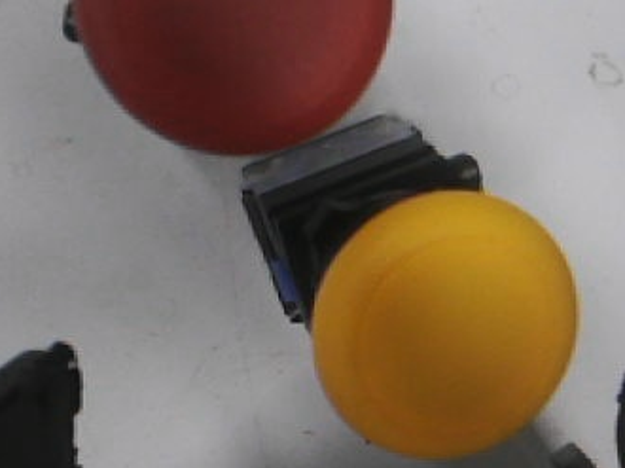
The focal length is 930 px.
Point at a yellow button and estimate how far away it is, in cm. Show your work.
Location: (446, 307)
Edges: (445, 192), (445, 457)
Size in the image = 457 - 192 = 265 px
Actual size ~ 3.7 cm
Depth = focal length * actual size / size in the image = 930 * 3.7 / 265 = 13.0 cm
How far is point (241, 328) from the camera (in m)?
0.199
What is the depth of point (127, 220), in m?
0.189
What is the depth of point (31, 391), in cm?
10.4
